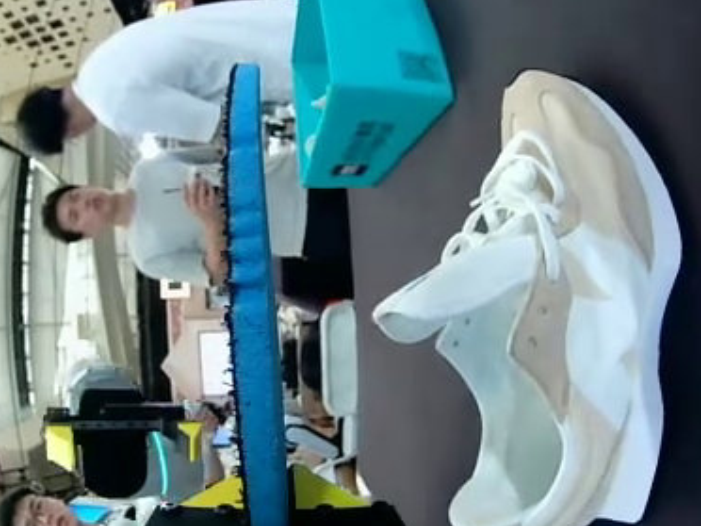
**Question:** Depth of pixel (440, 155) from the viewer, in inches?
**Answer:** Roughly 18.7 inches from the viewpoint.

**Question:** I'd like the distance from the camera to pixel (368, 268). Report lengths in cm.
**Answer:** Estimated at 83.1 centimetres.

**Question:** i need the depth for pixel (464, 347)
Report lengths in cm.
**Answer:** About 22.4 centimetres from the camera.

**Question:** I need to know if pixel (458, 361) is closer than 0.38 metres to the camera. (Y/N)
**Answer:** Y

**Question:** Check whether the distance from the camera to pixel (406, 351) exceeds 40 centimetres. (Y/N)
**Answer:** Y

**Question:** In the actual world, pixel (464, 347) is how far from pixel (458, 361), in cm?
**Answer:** About 0.8 centimetres, straight-line.

